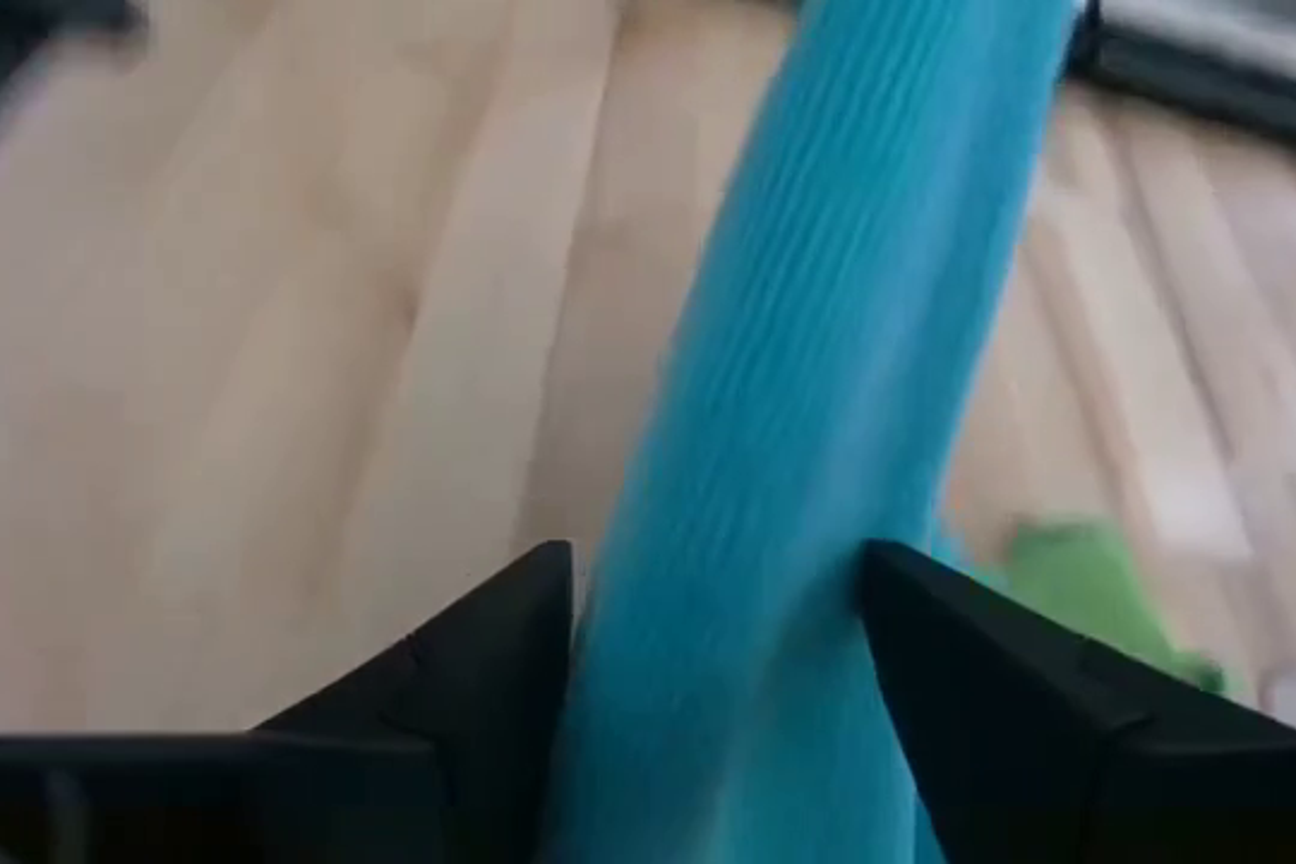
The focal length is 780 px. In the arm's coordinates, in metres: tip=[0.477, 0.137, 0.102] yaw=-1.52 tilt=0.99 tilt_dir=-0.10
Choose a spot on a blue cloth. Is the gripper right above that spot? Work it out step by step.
Blue cloth: at (728, 757)
Going straight down, the gripper lands at: (731, 568)
Gap right in the picture ≈ -0.003 m
Gap up in the picture ≈ -0.027 m
Picture right, in the arm's axes = (cos(yaw), sin(yaw)) = (cos(-1.52), sin(-1.52)) = (0.051, -0.999)
Picture up, in the arm's axes = (-sin(yaw), cos(yaw)) = (0.999, 0.051)
Move = gap right × picture right + gap up × picture up = -0.003 × (0.051, -0.999) + (-0.027) × (0.999, 0.051) = (-0.027, 0.002) m
New position = tip + move = (0.477, 0.137) + (-0.027, 0.002) = (0.450, 0.139) m
Length of the move = √((-0.027)² + 0.002²) = 0.027 m
Lined up (within 0.02 m)? 0.027 ≥ 0.02, so no
